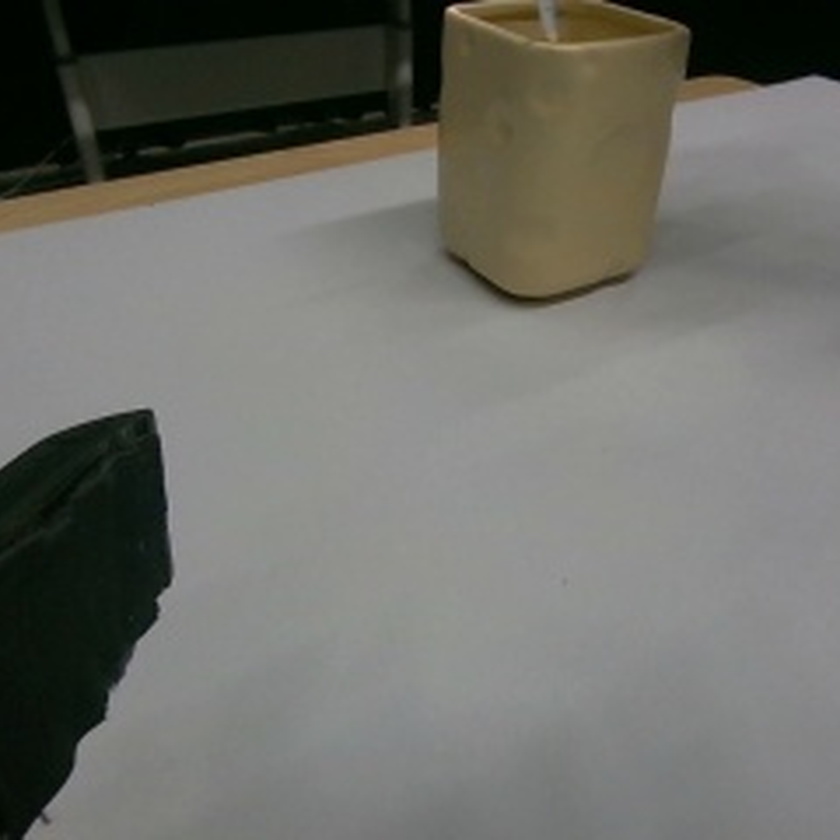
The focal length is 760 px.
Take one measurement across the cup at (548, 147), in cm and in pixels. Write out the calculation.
Physical span ≈ 9.7 cm
Edges: (441, 141), (665, 155)
Apparent span = √((665 - 441)² + (155 - 141)²) = 224 px
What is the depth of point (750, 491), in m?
0.26
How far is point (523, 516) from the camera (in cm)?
24.5
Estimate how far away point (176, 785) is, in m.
0.17
